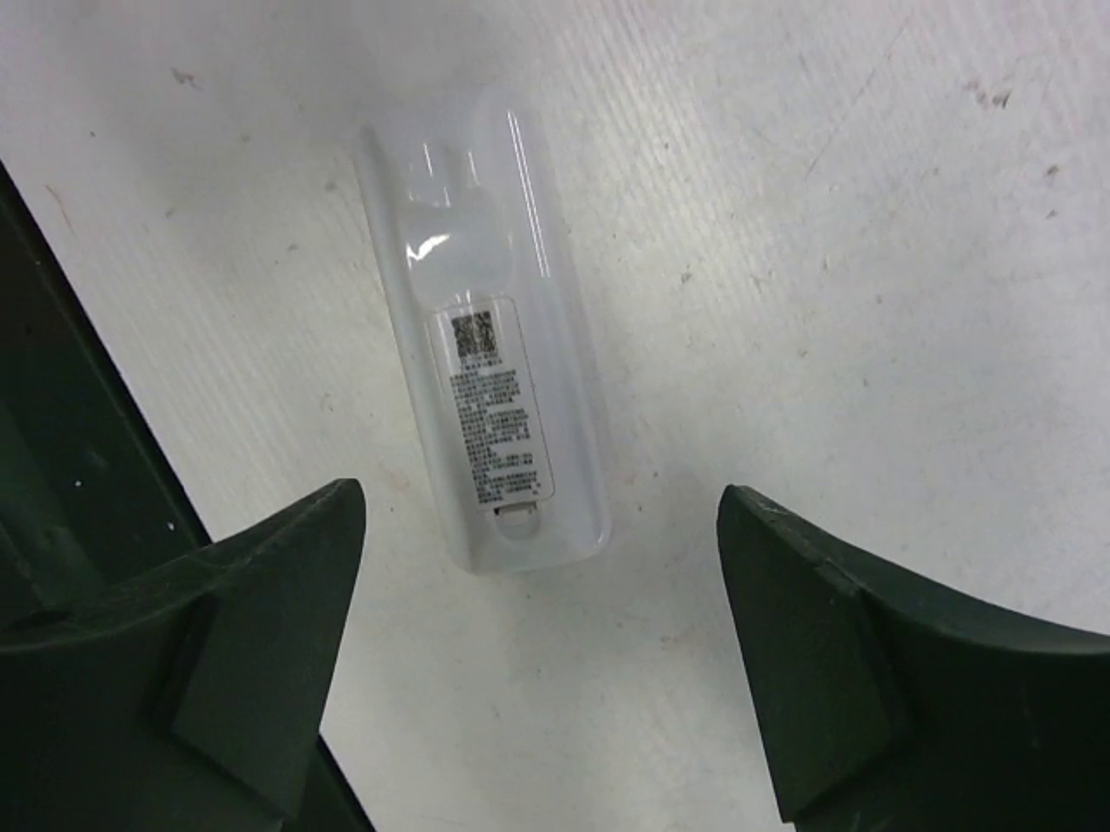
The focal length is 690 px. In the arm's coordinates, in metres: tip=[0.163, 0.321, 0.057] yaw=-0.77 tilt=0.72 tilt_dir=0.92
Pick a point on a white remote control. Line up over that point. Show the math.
White remote control: at (486, 399)
Spot straight below the gripper: (553, 463)
Offset right in the image ≈ -0.018 m
Offset up in the image ≈ 0.017 m
Image right, in the arm's axes = (cos(yaw), sin(yaw)) = (cos(-0.77), sin(-0.77)) = (0.718, -0.696)
Image up, in the arm's axes = (-sin(yaw), cos(yaw)) = (0.696, 0.718)
Move = offset right × image right + offset up × image up = -0.018 × (0.718, -0.696) + 0.017 × (0.696, 0.718) = (-0.001, 0.025) m
Target = tip + move = (0.163, 0.321) + (-0.001, 0.025) = (0.162, 0.346) m
Distance to move = √((-0.001)² + 0.025²) = 0.025 m
Lined up already (within 0.02 m)? 0.025 ≥ 0.02, so no
